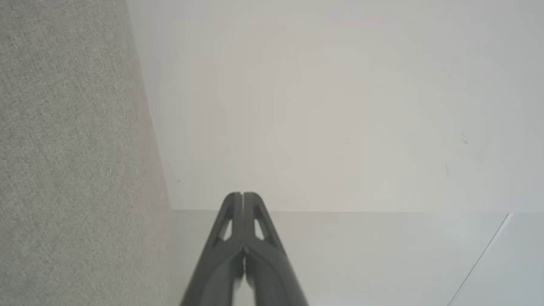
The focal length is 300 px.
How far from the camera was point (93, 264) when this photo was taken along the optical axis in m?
0.23

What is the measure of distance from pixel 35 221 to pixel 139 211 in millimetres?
166

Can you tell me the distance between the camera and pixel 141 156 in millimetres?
336

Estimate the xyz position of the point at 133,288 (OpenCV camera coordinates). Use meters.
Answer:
(-0.149, 0.146, 0.307)

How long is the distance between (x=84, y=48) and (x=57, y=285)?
0.566 feet

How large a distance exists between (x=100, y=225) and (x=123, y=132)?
0.10m

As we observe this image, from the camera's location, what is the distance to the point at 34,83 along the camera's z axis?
0.16m

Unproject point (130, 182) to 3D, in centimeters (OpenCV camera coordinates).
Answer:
(-14.8, 3.1, 30.1)

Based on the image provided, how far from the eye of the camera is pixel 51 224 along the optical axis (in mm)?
177

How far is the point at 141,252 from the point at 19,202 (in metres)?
0.20

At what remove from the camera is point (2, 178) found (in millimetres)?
140

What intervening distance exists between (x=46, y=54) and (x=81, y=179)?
0.09 m

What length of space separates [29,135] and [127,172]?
0.464 feet

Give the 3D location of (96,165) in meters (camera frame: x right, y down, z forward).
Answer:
(-0.143, 0.010, 0.231)

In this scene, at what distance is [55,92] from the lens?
0.593 ft

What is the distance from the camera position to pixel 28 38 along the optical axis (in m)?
0.16

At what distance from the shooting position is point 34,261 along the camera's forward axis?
0.537ft

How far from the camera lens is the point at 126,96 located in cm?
29.5
